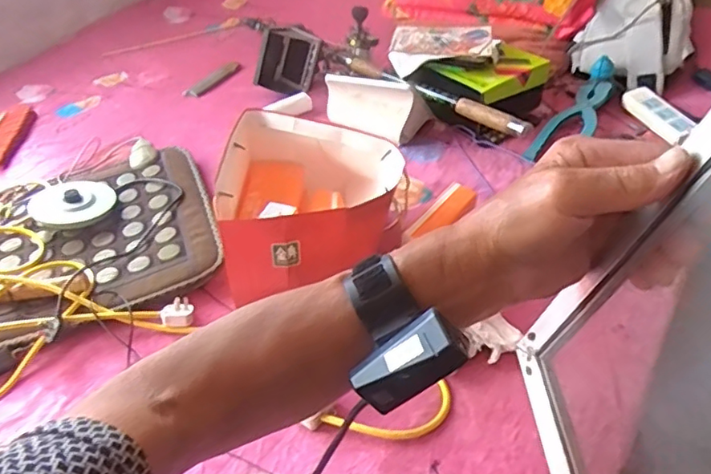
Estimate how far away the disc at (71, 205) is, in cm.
112.0
